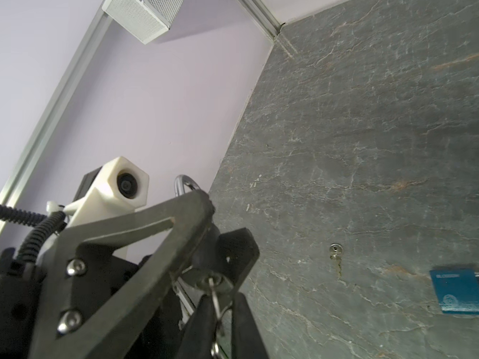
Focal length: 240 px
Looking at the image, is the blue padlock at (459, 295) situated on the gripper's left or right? I'm going with right.
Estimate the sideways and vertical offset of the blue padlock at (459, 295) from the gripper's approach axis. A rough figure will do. Move the gripper 229 mm right and 118 mm down.
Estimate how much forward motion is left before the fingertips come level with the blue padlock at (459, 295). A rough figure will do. 91 mm from the fingertips.
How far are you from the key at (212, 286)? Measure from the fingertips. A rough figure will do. My estimate: 11 mm.
